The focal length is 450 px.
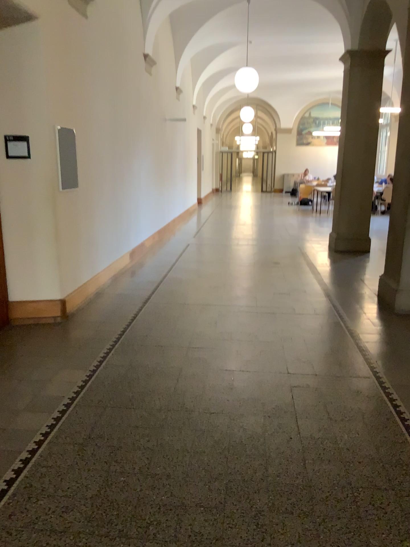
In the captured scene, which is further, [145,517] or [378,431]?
[378,431]

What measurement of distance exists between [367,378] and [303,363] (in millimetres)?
492

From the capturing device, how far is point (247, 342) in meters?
4.03

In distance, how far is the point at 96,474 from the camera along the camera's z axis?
2283mm

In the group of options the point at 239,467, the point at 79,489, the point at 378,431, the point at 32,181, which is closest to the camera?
the point at 79,489

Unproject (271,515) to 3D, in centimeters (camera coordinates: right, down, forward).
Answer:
(30, 110, 203)

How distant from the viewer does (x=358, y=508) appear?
208cm

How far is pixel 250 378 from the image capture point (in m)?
3.35

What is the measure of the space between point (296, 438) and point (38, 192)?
3.06 m

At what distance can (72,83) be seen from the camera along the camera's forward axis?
182 inches

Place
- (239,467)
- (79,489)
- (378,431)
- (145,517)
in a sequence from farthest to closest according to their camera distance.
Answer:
(378,431), (239,467), (79,489), (145,517)

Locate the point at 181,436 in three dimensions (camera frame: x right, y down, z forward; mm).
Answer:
(-130, 968, 2617)

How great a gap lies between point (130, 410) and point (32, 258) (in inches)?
82.2

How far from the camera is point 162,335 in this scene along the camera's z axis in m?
4.15

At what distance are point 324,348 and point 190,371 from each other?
1.23 m

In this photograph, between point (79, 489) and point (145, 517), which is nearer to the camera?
point (145, 517)

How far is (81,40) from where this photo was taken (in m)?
4.68

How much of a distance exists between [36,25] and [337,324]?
12.5ft

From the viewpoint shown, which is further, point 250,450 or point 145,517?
point 250,450

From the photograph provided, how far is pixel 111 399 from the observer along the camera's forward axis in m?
3.01

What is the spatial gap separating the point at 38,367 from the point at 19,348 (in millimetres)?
459

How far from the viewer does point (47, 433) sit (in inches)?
102

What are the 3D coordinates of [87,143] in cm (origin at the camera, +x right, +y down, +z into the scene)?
(-127, -135, 496)
